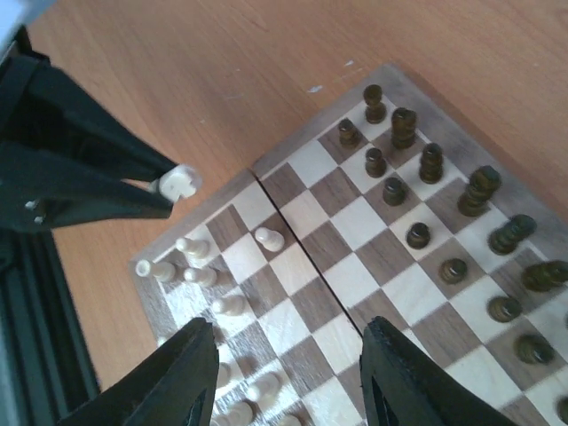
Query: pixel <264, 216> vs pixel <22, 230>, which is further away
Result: Pixel <264, 216>
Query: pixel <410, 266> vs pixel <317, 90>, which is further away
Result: Pixel <317, 90>
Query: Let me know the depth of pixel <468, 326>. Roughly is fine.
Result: 21 cm
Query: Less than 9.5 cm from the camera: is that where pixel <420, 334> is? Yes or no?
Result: No
